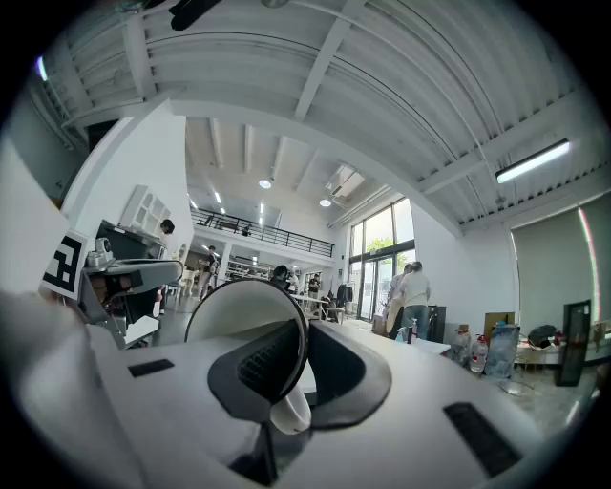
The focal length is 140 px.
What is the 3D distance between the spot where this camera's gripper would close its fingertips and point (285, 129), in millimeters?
1686

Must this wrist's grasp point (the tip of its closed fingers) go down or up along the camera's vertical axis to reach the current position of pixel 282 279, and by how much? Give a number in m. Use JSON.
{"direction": "down", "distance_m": 0.295}

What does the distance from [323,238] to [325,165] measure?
3.71 meters

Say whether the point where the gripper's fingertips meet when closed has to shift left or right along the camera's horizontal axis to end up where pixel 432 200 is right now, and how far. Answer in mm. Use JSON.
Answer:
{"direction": "right", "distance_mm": 2015}

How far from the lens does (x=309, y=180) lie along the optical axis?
21.601 ft

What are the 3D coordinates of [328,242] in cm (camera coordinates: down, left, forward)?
(-39.7, -122.1, 793.6)

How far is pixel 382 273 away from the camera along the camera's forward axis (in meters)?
5.06

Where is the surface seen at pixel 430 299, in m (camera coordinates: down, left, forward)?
(1.236, -3.035, 2.807)

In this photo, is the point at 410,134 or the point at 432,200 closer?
the point at 410,134

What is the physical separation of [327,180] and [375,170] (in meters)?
5.30

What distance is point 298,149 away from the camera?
5.12 metres

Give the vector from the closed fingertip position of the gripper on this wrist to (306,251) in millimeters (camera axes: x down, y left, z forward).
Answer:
(69, -6, 7109)

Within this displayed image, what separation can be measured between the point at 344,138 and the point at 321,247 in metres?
6.51

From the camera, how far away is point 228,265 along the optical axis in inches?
241.32

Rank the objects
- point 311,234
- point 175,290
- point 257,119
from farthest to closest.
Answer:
point 311,234 > point 175,290 > point 257,119

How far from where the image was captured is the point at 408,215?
433.8cm

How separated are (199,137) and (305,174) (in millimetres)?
4970

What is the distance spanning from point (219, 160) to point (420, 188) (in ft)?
24.84

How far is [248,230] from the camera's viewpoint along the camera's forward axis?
663.0cm

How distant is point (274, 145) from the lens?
16.762ft

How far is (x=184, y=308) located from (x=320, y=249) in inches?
249.76

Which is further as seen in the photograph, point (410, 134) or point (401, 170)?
point (401, 170)

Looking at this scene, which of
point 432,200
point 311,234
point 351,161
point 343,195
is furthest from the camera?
point 311,234

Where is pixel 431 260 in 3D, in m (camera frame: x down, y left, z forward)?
(0.282, -3.205, 3.043)

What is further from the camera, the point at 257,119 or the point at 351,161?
the point at 351,161

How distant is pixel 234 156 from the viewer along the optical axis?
5517 mm

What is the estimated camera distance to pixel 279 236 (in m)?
7.05
